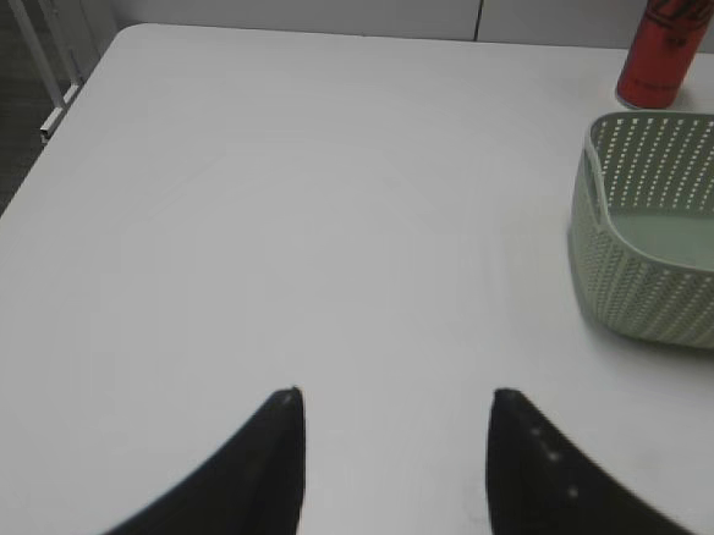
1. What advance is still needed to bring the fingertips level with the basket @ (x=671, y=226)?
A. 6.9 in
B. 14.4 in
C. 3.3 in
B.
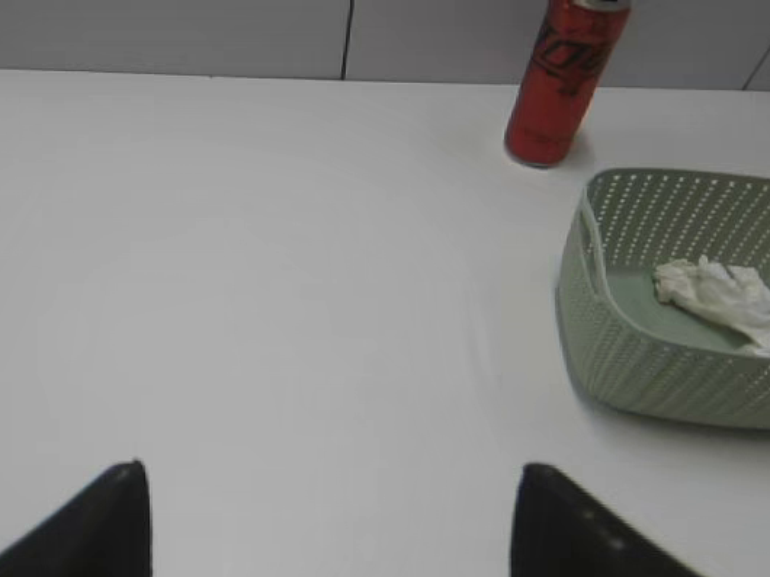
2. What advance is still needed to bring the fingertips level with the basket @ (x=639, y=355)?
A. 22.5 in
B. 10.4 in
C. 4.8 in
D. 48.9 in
B.
